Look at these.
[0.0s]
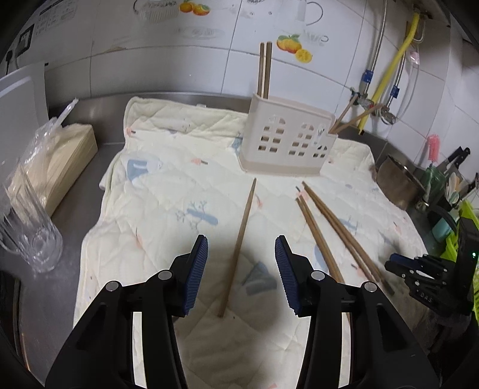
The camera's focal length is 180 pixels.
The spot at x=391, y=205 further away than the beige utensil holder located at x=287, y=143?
yes
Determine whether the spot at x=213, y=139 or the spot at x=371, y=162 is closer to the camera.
the spot at x=213, y=139
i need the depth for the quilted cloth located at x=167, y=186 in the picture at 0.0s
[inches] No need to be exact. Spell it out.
eleven inches
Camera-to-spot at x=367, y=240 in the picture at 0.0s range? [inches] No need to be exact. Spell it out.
eleven inches
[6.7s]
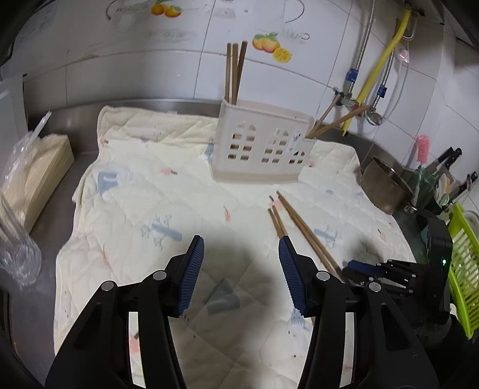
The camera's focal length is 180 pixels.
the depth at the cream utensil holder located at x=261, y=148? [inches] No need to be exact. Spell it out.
twelve inches
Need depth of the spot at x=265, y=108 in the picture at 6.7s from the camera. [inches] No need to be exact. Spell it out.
thirteen inches
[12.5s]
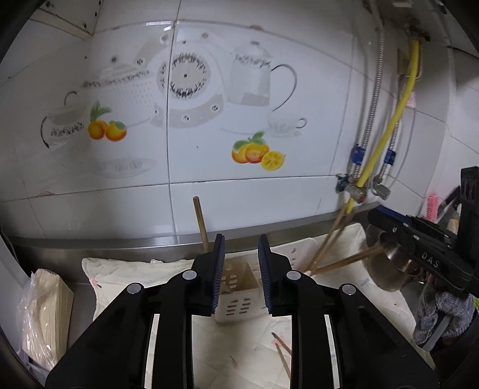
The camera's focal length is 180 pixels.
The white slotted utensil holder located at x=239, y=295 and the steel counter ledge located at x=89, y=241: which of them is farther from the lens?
the steel counter ledge
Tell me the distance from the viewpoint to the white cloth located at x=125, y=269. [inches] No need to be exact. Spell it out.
ten inches
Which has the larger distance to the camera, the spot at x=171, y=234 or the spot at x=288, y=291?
the spot at x=171, y=234
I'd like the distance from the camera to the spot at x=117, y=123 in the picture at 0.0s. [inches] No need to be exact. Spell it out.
thirteen inches
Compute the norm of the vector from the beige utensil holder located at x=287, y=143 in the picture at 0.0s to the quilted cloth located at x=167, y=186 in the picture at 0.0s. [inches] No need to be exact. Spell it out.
nine inches
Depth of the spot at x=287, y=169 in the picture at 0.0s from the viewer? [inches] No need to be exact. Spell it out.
fourteen inches
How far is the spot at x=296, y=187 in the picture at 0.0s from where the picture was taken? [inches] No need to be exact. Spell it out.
fourteen inches
